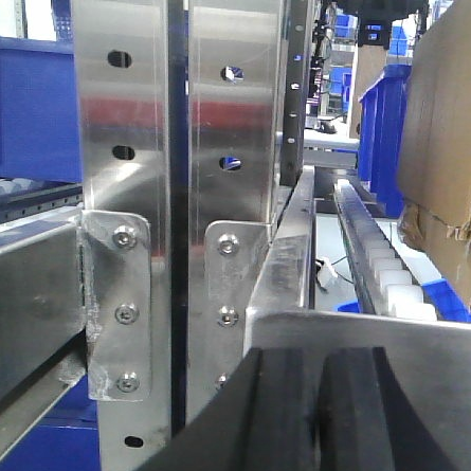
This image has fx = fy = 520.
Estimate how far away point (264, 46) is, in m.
0.275
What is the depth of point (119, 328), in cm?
30.3
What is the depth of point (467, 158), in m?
0.281
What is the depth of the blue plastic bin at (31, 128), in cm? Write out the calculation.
Actual size ≈ 20.3 cm
Opposite edges: (31, 40), (31, 178)
Size in the image = 178 - 40 = 138 px
Depth = focal length * actual size / size in the image = 520 * 20.3 / 138 = 76.5 cm
